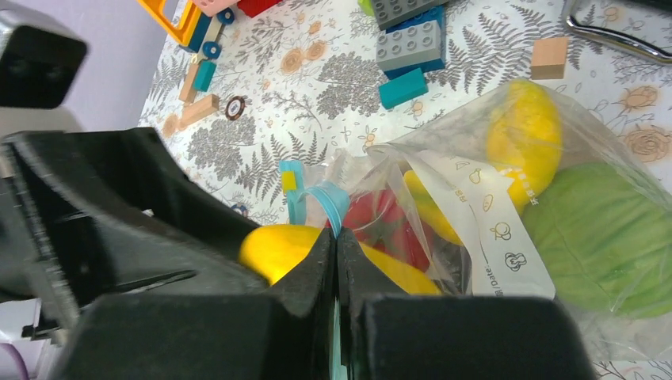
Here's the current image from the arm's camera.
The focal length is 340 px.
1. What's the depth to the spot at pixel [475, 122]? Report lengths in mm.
313 mm
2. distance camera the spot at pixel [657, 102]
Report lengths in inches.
10.2 in
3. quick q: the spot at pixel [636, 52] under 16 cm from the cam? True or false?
false
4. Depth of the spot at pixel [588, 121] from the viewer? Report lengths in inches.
10.5 in
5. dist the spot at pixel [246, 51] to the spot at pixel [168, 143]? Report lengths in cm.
21.6 cm
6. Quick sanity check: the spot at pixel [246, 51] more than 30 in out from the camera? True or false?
false
